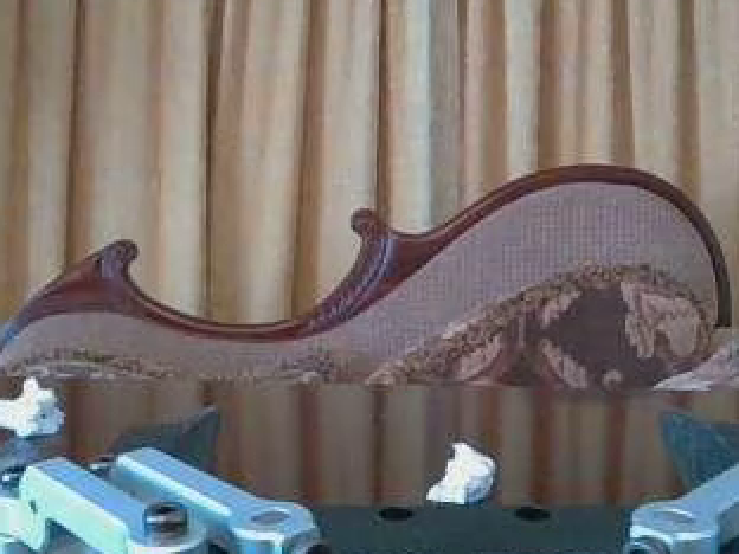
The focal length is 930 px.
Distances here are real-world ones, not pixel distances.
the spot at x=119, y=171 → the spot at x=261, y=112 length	0.4 meters
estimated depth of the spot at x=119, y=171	2.6 meters
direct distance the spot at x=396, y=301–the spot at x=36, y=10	1.4 meters
